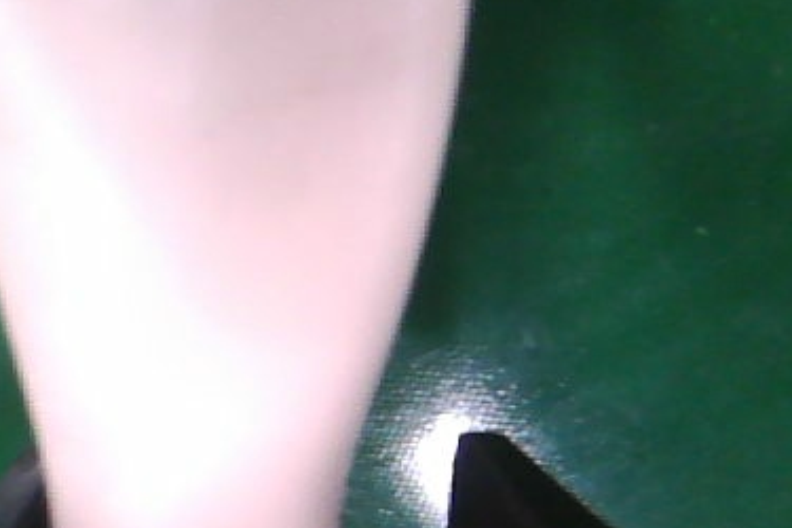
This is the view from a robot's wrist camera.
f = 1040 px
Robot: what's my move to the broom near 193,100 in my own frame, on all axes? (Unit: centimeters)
Left 0.5 centimeters / up 5.4 centimeters / back 2.5 centimeters.
